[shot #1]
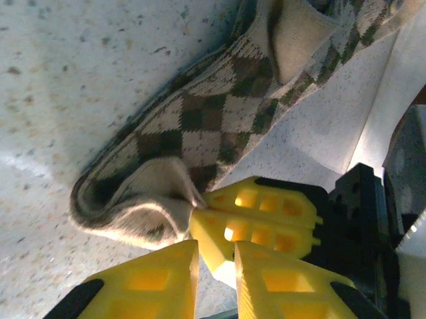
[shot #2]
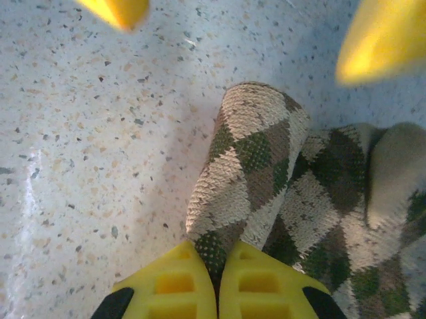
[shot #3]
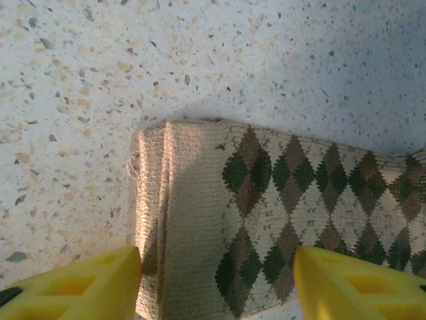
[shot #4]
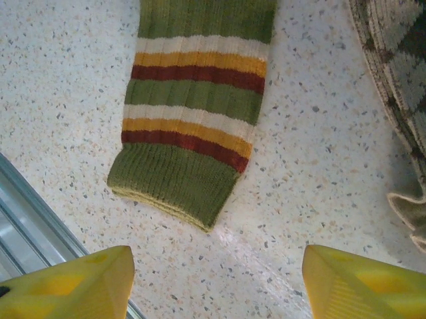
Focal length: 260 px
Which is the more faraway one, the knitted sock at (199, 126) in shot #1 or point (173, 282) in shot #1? knitted sock at (199, 126) in shot #1
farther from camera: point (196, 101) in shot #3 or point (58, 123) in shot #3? point (196, 101) in shot #3
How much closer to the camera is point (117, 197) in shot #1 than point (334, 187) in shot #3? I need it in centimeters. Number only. 3
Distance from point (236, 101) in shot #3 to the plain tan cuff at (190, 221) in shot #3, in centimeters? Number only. 6
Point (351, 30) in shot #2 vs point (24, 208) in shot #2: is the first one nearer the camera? no
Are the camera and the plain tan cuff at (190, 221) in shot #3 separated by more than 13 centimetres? no
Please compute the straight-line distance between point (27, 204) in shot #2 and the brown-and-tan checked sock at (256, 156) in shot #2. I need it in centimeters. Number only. 9
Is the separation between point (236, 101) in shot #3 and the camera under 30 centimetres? yes
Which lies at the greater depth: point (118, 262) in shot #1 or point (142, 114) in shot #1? point (118, 262) in shot #1
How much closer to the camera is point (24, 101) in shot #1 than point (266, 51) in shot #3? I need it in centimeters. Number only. 5
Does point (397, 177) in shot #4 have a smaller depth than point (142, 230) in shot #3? no
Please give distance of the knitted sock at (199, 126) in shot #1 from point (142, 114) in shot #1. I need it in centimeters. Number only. 3
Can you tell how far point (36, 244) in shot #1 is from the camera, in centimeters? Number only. 11
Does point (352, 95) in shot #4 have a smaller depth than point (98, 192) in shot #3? no
